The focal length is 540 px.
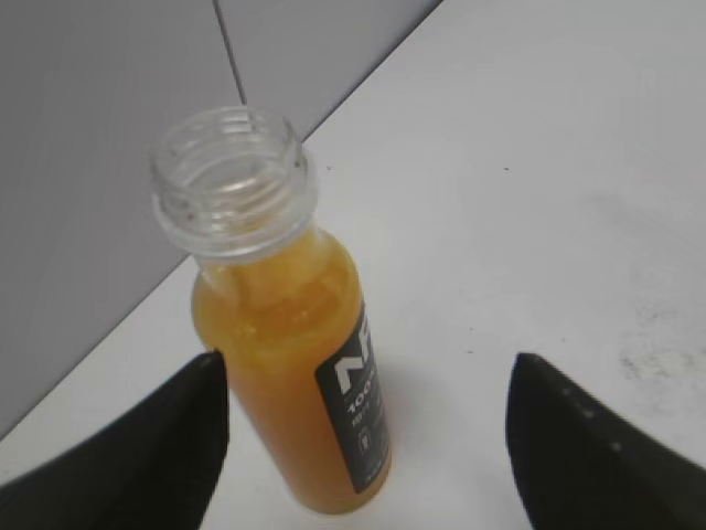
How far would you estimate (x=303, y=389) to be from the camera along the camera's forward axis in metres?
0.160

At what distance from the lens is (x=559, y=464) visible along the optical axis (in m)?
0.092

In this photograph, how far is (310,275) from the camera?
145 mm

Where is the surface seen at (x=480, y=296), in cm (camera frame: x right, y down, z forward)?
(7.2, 2.8, 30.6)

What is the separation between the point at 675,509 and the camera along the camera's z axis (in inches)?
2.54

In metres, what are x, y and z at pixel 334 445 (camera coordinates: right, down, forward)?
(-0.006, 0.070, 0.191)

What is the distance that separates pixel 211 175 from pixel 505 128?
1.075ft

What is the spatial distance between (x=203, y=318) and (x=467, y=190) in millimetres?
254

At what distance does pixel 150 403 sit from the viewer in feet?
0.308

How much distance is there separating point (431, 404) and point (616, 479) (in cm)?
19.7

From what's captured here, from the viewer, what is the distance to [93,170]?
28.0 centimetres

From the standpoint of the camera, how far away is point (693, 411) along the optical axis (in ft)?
0.807

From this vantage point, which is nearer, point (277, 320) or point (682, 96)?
point (277, 320)

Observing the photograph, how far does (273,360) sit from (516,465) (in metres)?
0.068

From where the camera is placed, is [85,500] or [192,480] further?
[192,480]

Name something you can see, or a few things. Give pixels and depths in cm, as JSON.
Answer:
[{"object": "juice bottle", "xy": [290, 342], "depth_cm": 14.7}]

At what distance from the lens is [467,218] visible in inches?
13.78

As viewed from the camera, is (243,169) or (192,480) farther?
(243,169)
